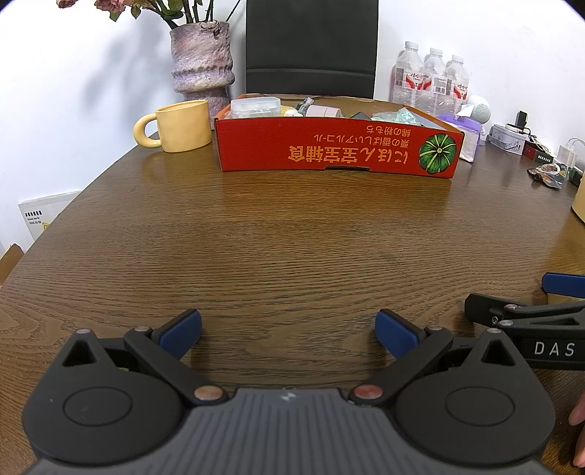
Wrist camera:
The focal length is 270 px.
camera depth of the surface at (235, 116): 32.8 cm.
camera depth of the surface at (505, 201): 30.3 cm.
camera depth of the surface at (337, 315): 16.5 cm.
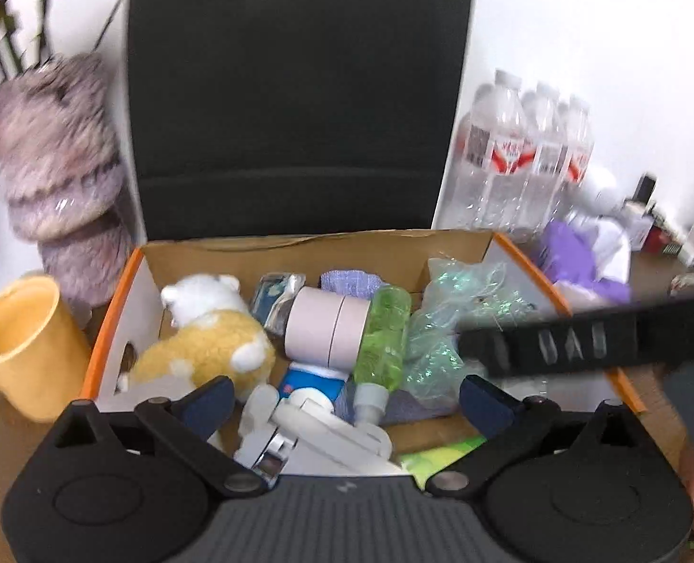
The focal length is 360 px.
camera depth of the surface at (466, 148): 39.2 cm.
camera depth of the surface at (583, 228): 35.2 cm.
camera depth of the surface at (247, 455): 15.9 cm.
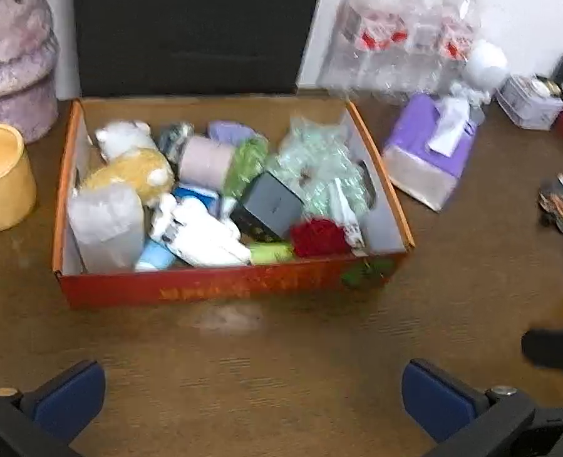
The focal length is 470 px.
camera depth of the surface at (124, 412): 37.1 cm.
camera depth of the surface at (510, 20): 66.0 cm.
camera depth of the surface at (26, 42): 42.1 cm.
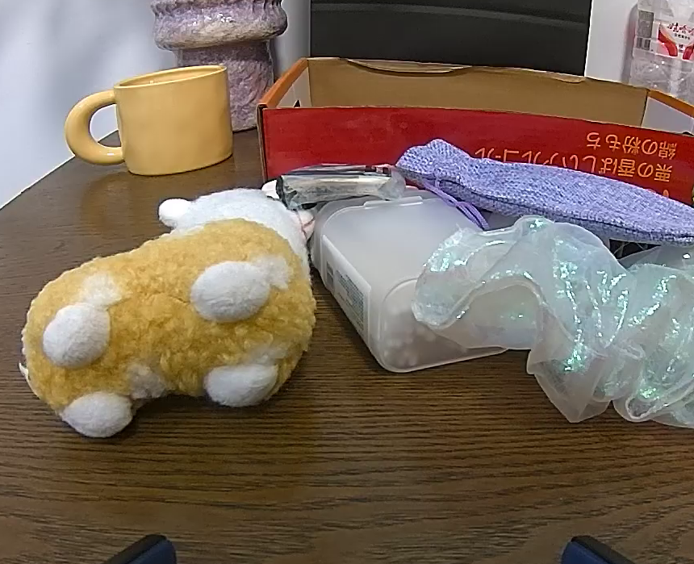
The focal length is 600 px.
camera depth of the surface at (520, 187): 24.9 cm.
camera depth of the surface at (601, 357): 16.9 cm.
camera depth of the surface at (441, 480): 17.6 cm.
